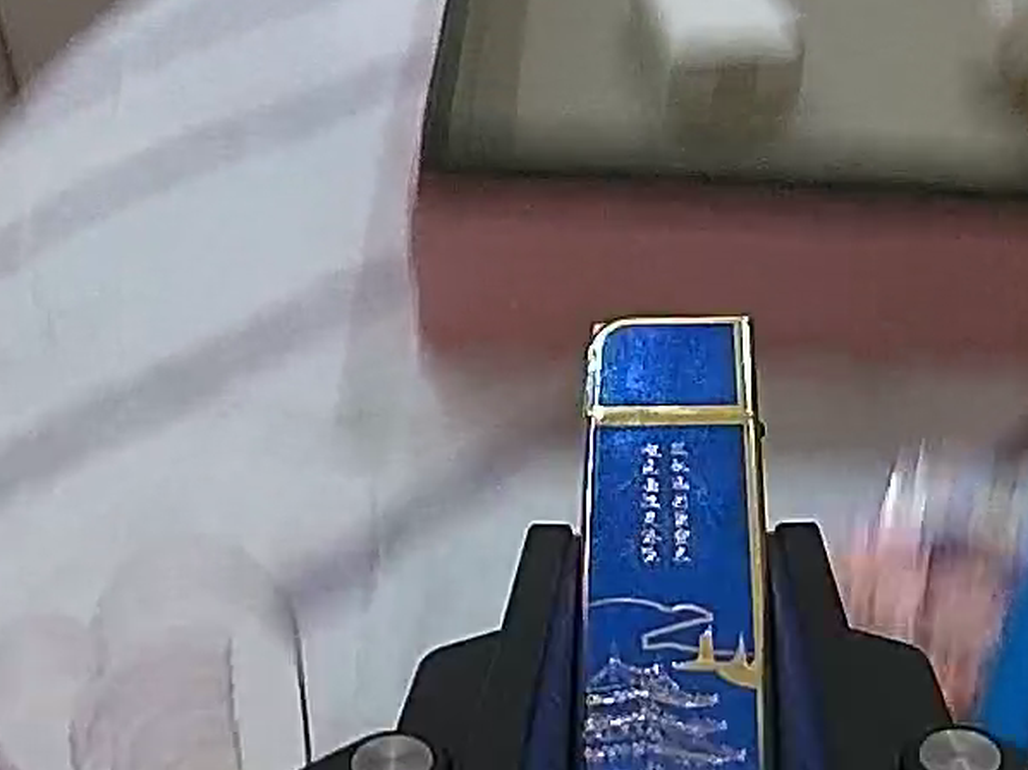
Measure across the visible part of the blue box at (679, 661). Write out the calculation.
Physical size ≈ 1.7 cm
Opposite edges: (581, 661), (764, 661)
Apparent size = 764 - 581 = 183 px
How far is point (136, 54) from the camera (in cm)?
29.7
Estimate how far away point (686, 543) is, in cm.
10.3
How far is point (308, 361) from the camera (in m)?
0.224
